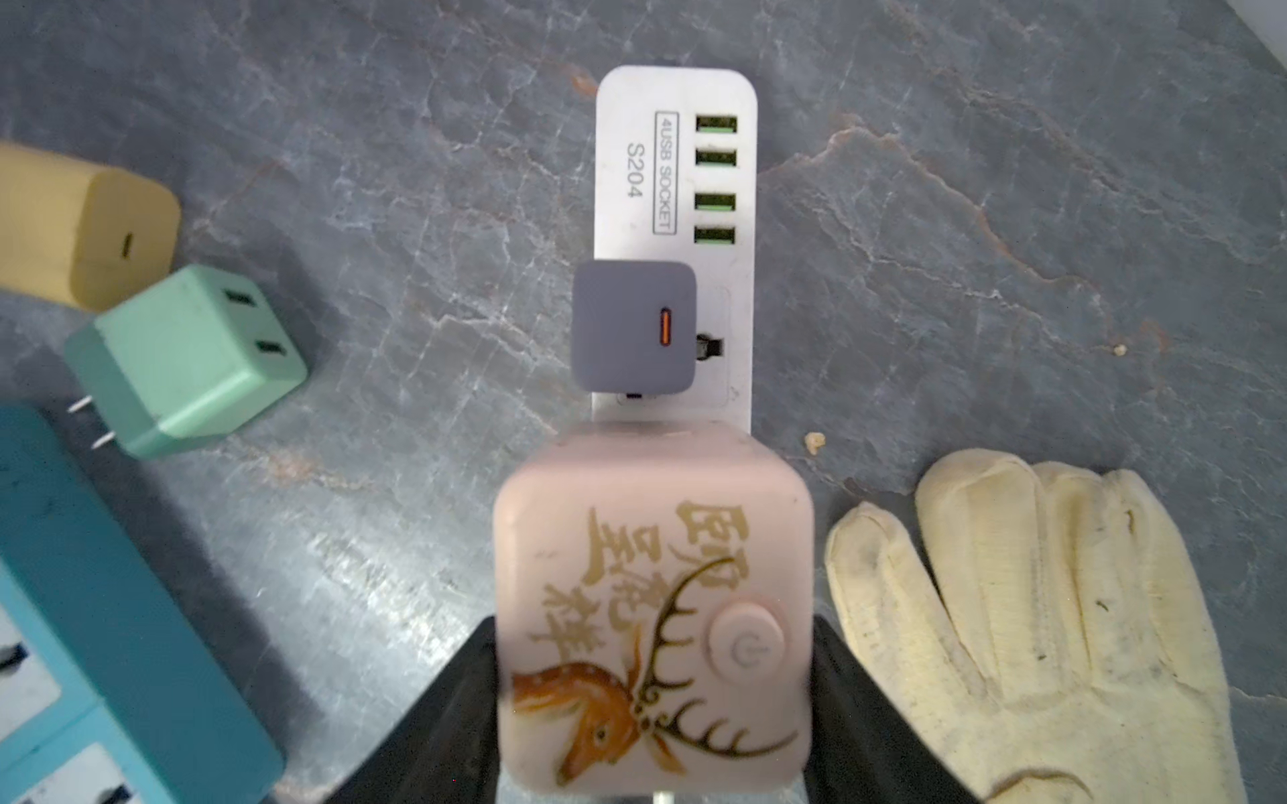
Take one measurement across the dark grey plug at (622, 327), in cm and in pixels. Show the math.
True span ≈ 2.9 cm
Edge pixels: (571, 326), (695, 329)
Span in the image = √((695 − 571)² + (329 − 326)²) = 124 px
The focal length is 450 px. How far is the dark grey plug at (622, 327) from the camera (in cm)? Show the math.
Distance = focal length × true span / span in the image = 450 × 2.9 / 124 = 10.5 cm
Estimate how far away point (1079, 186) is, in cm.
16.8
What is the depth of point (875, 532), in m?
0.16
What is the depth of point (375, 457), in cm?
16.0
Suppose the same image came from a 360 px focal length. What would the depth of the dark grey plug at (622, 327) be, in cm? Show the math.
Distance = focal length × true span / span in the image = 360 × 2.9 / 124 = 8.4 cm
